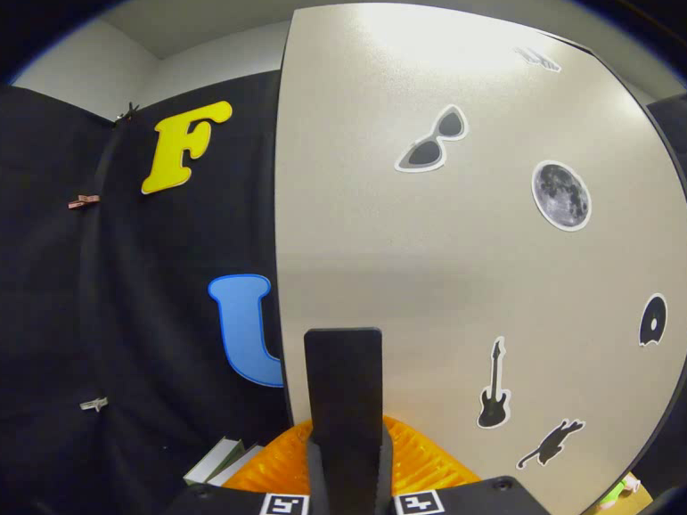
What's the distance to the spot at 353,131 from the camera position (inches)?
Approximately 6.0 inches.

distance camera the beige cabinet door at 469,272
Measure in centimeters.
Approximately 13.6 centimeters.

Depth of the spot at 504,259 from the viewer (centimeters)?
Approximately 13.4 centimeters.

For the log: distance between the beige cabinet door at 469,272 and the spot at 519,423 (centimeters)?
Approximately 11.4 centimeters.

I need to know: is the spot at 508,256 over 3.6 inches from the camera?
Yes.

